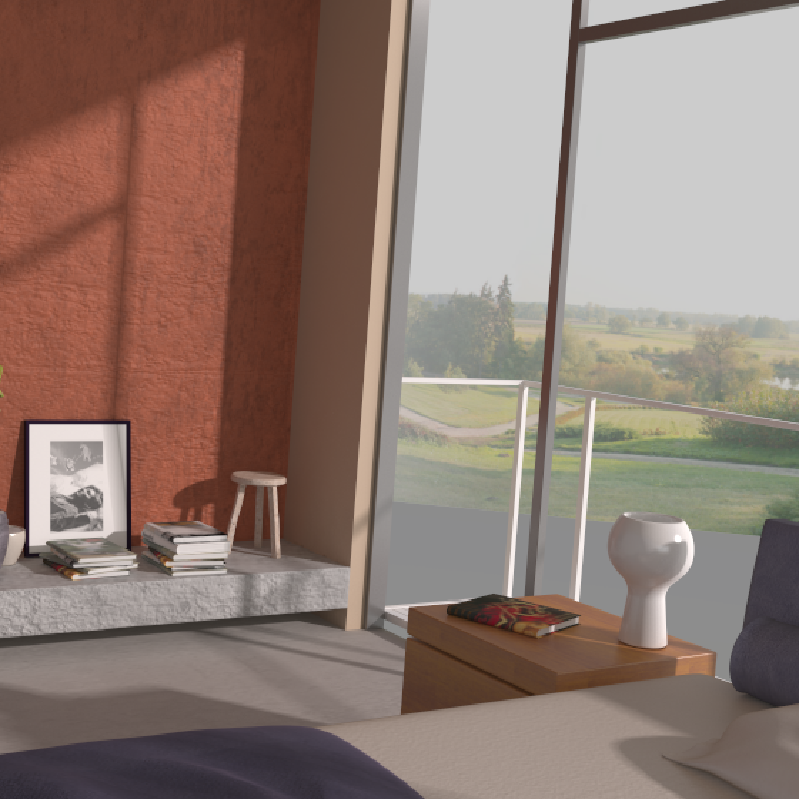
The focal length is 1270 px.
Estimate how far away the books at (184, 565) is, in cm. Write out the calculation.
Edges: (142, 557), (227, 569)
True size: about 34.9 cm
Size in pixels = sqrt((227 - 142)^2 + (569 - 557)^2) = 86 px
Depth = focal length * true size / size in pixels = 1270 * 34.9 / 86 = 515.4 cm
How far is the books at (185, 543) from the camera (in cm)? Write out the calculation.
Edges: (143, 542), (229, 541)
True size: about 35.1 cm
Size in pixels = sqrt((229 - 143)^2 + (542 - 541)^2) = 86 px
Depth = focal length * true size / size in pixels = 1270 * 35.1 / 86 = 518.3 cm
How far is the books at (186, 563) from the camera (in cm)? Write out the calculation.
Edges: (146, 557), (225, 562)
True size: about 32.3 cm
Size in pixels = sqrt((225 - 146)^2 + (562 - 557)^2) = 79 px
Depth = focal length * true size / size in pixels = 1270 * 32.3 / 79 = 519.3 cm
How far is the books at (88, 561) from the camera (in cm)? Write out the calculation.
Edges: (41, 557), (136, 560)
True size: about 37.6 cm
Size in pixels = sqrt((136 - 41)^2 + (560 - 557)^2) = 95 px
Depth = focal length * true size / size in pixels = 1270 * 37.6 / 95 = 502.7 cm
